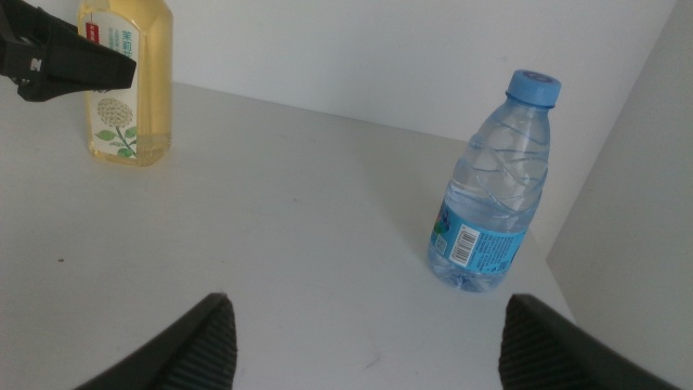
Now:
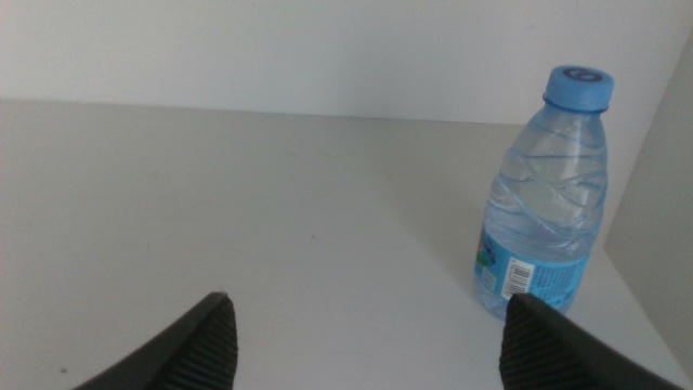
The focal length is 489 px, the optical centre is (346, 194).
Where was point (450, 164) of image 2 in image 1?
[419, 163]
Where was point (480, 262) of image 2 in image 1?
[436, 231]
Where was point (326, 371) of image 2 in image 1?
[294, 297]
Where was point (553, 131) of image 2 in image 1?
[509, 122]
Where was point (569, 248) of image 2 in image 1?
[509, 220]
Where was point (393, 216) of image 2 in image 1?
[364, 194]
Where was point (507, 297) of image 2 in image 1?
[454, 261]
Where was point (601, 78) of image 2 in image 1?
[552, 81]
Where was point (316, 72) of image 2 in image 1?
[312, 64]
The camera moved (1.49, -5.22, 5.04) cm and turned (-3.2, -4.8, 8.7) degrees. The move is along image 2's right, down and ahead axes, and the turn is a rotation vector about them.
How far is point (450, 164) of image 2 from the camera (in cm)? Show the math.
In image 1: (419, 163)
Lens distortion: small
With the camera's turn undone = (419, 163) rotated by (3.2, 4.8, -8.7) degrees = (454, 121)
Disparity in y = 121 − 164 = -43 px
Pixels from centre = 121 − 194 = -73 px
Depth = (focal length × move down − pixels from centre × move ahead) / disparity = (489 × (-5.22) − (-73) × 5.04) / (-43) = (-2552.58 − (-367.92)) / (-43) = -2184.66 / (-43) = 50.8 cm
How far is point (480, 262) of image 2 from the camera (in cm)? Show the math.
In image 1: (436, 231)
Lens distortion: small
With the camera's turn undone = (436, 231) rotated by (3.2, 4.8, -8.7) degrees = (481, 187)
Disparity in y = 187 − 262 = -75 px
Pixels from centre = 187 − 194 = -7 px
Depth = (focal length × move down − pixels from centre × move ahead) / disparity = (489 × (-5.22) − (-7) × 5.04) / (-75) = (-2552.58 − (-35.28)) / (-75) = -2517.3 / (-75) = 33.6 cm
